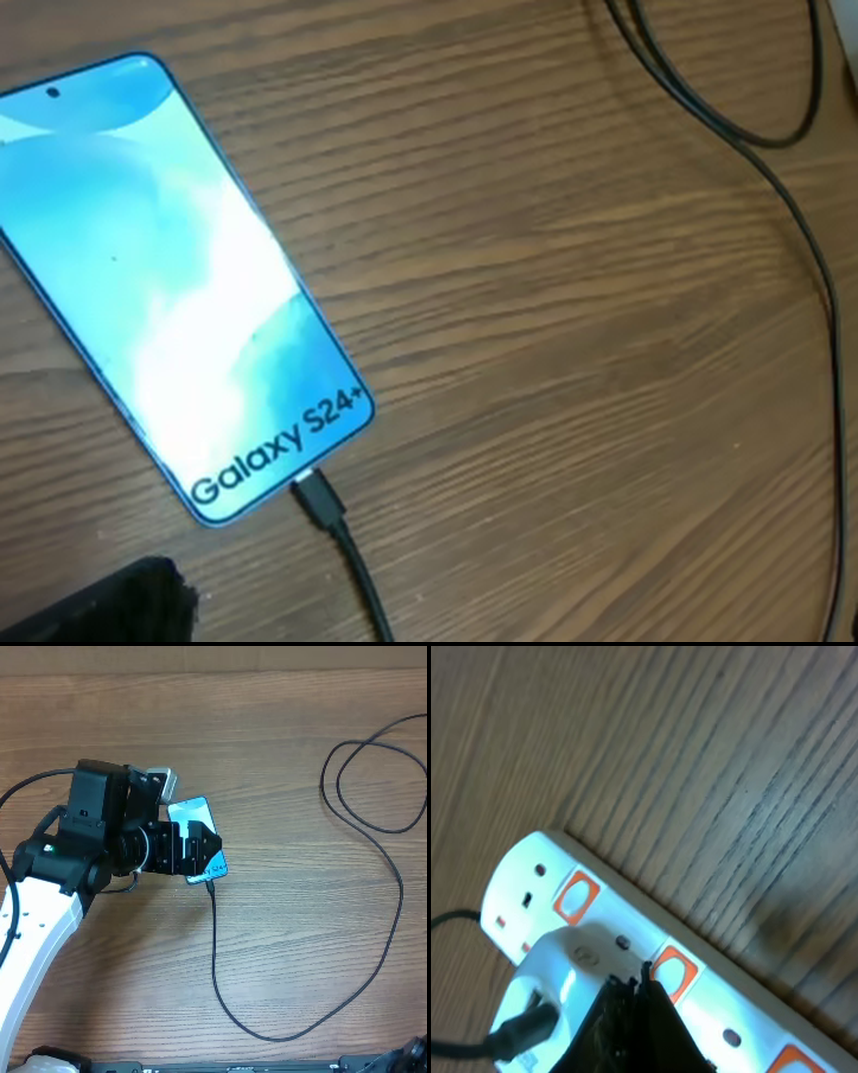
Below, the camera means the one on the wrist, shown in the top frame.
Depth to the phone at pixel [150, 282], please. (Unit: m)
It's 0.243 m away.

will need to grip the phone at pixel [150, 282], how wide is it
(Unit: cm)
Just about 7.6 cm.

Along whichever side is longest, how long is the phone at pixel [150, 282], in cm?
close to 15.7 cm

